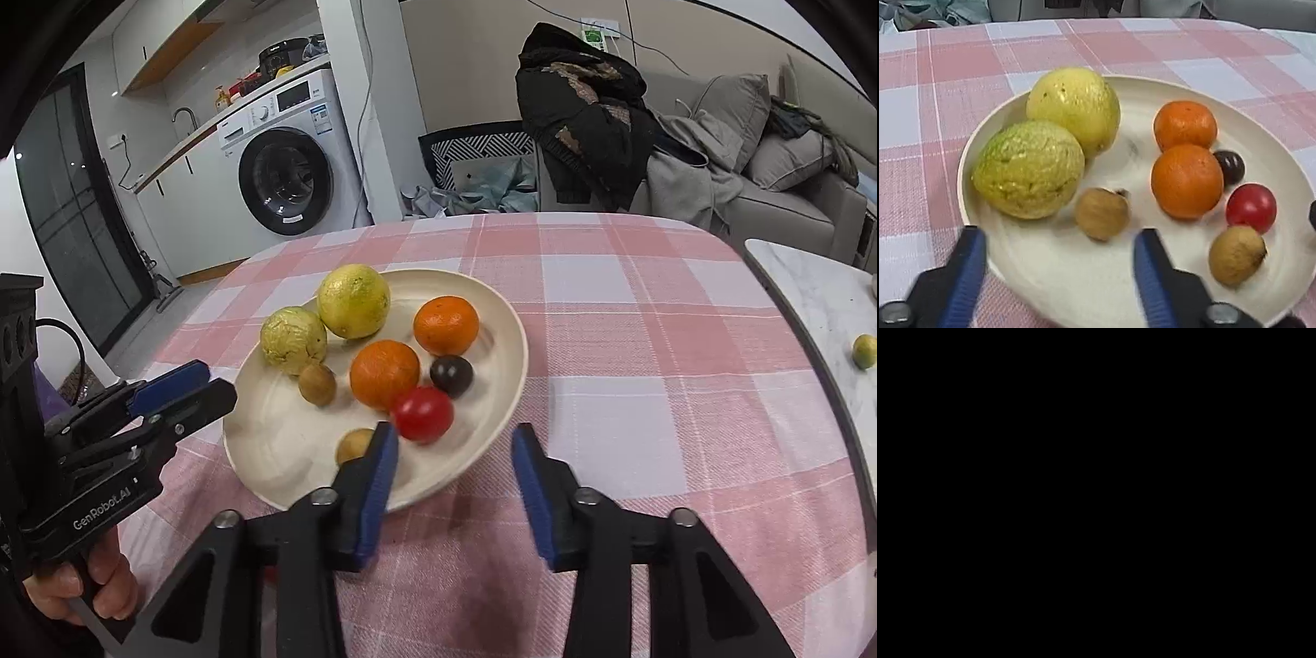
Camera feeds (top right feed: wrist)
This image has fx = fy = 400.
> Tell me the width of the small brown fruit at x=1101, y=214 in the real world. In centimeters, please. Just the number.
3
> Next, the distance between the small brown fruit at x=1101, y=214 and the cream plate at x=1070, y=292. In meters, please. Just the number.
0.04
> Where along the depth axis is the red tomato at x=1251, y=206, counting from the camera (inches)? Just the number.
7
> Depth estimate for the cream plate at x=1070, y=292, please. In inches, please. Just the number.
7
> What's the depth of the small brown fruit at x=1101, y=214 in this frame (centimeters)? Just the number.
19
